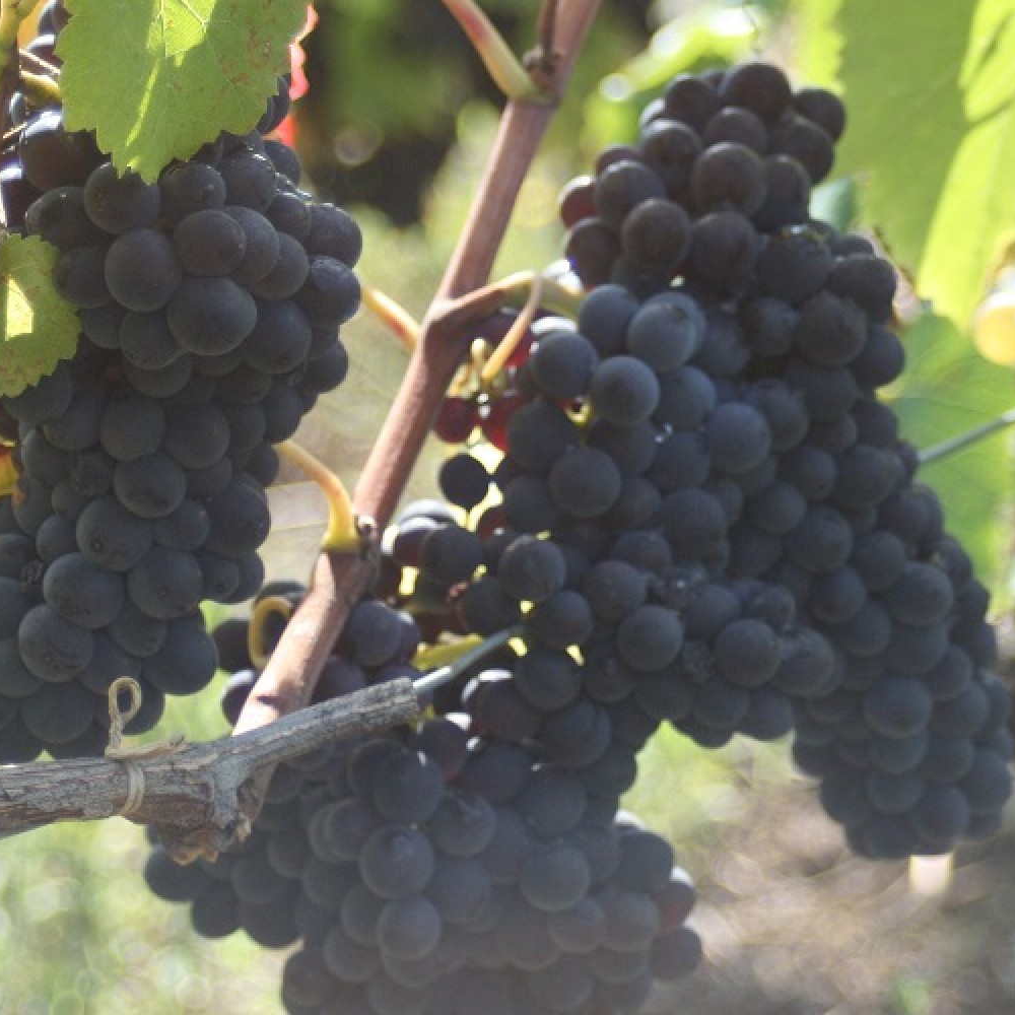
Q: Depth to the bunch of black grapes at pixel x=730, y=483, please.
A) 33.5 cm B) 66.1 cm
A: B) 66.1 cm
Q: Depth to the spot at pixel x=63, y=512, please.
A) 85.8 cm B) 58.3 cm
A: B) 58.3 cm
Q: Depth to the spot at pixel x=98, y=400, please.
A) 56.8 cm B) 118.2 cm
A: A) 56.8 cm
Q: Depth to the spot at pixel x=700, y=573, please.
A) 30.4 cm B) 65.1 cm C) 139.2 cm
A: B) 65.1 cm
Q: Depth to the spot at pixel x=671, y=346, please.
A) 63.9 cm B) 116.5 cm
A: A) 63.9 cm
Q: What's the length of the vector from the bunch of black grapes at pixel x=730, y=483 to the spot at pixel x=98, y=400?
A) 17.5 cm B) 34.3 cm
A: A) 17.5 cm
